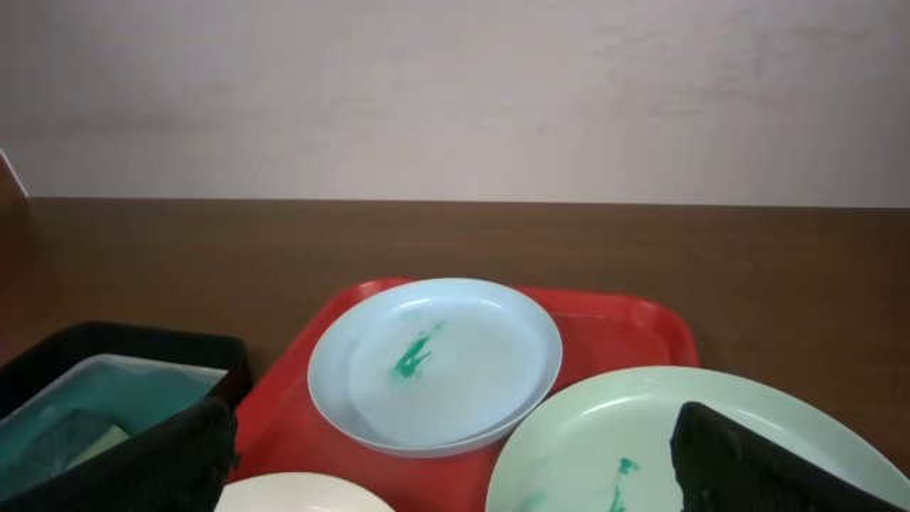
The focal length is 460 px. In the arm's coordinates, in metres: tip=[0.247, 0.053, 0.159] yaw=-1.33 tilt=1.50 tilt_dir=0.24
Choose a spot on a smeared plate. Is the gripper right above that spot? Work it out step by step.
Smeared plate: at (434, 361)
Going straight down, the gripper lands: below the picture
Offset right in the picture ≈ -0.030 m
Offset up in the picture ≈ 0.209 m
Picture right, in the arm's axes = (cos(yaw), sin(yaw)) = (cos(-1.33), sin(-1.33)) = (0.238, -0.971)
Picture up, in the arm's axes = (-sin(yaw), cos(yaw)) = (0.971, 0.238)
Move = offset right · picture right + offset up · picture up = -0.030 · (0.238, -0.971) + 0.209 · (0.971, 0.238) = (0.196, 0.079) m
New position = tip + move = (0.247, 0.053) + (0.196, 0.079) = (0.443, 0.132) m
Distance to move = √(0.196² + 0.079²) = 0.211 m
Lined up (within 0.02 m)? 0.211 ≥ 0.02, so no
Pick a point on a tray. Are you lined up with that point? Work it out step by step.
Tray: at (623, 333)
Going straight down, the gripper lands: below the picture
Offset right in the picture ≈ 0.122 m
Offset up in the picture ≈ 0.229 m
Picture right, in the arm's axes = (cos(yaw), sin(yaw)) = (cos(-1.33), sin(-1.33)) = (0.238, -0.971)
Picture up, in the arm's axes = (-sin(yaw), cos(yaw)) = (0.971, 0.238)
Move = offset right · picture right + offset up · picture up = 0.122 · (0.238, -0.971) + 0.229 · (0.971, 0.238) = (0.251, -0.064) m
New position = tip + move = (0.247, 0.053) + (0.251, -0.064) = (0.498, -0.011) m
Distance to move = √(0.251² + (-0.064)²) = 0.259 m
Lined up (within 0.02 m)? 0.259 ≥ 0.02, so no
